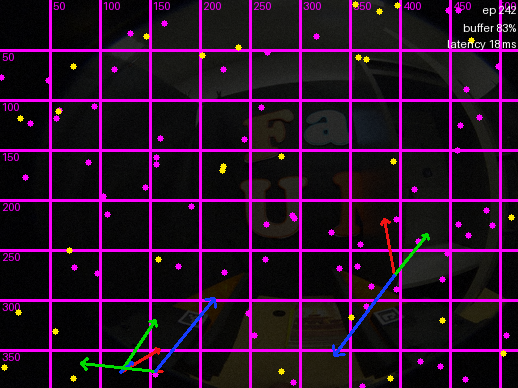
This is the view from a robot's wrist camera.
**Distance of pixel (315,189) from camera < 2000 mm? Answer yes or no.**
Yes

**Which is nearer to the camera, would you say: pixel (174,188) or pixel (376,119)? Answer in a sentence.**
Weighing pixel (174,188) against pixel (376,119) for camera distance, the nearer is pixel (376,119).

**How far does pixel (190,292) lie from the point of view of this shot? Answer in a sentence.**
The distance between the lens and pixel (190,292) is 711 mm.

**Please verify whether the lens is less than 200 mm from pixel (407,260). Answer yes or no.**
No

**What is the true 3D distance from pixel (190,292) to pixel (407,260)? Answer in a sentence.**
Pixel (407,260) lies at a distance from pixel (190,292) of about 950 mm.

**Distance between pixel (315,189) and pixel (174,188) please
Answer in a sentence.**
distance from pixel (315,189) to pixel (174,188) is roughly 673 mm

